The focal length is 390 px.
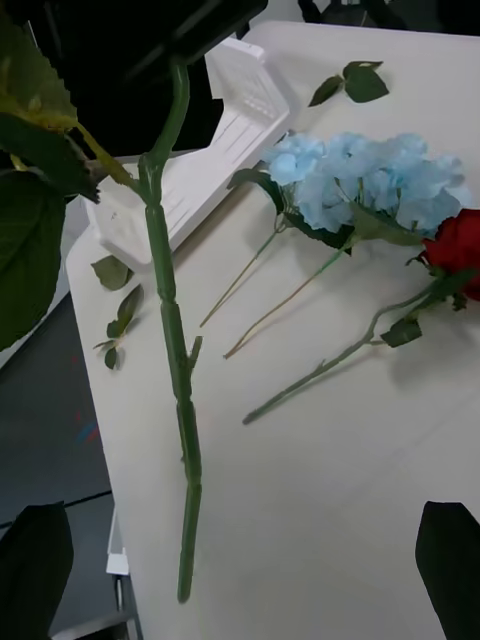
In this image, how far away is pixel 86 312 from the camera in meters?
0.794

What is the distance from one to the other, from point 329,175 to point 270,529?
337 mm

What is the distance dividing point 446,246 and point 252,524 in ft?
1.019

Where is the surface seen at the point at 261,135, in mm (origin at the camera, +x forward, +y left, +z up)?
(587, -40, 279)

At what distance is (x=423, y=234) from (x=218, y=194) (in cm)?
34.2

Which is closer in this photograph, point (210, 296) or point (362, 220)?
point (362, 220)

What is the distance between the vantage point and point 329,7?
211.8 centimetres

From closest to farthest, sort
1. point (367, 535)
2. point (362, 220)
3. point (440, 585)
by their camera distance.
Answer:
point (440, 585) → point (367, 535) → point (362, 220)

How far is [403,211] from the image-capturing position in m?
0.353

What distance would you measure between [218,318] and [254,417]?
6.27 inches

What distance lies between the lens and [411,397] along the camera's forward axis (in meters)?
0.341

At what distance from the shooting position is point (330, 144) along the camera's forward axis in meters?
0.378

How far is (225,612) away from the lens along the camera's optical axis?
36.4 cm

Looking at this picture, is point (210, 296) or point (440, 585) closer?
point (440, 585)

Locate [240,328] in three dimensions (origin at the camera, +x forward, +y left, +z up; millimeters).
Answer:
(507, -7, -9)

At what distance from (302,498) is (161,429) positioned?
225 millimetres

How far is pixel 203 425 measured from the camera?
476 mm

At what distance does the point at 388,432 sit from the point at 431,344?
0.286ft

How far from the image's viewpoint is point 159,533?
45.0 cm

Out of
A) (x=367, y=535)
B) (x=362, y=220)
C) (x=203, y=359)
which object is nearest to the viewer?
(x=367, y=535)

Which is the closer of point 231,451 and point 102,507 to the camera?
point 231,451

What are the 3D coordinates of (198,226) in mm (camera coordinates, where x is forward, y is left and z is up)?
(670, 62, 162)

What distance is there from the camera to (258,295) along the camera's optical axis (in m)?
0.511
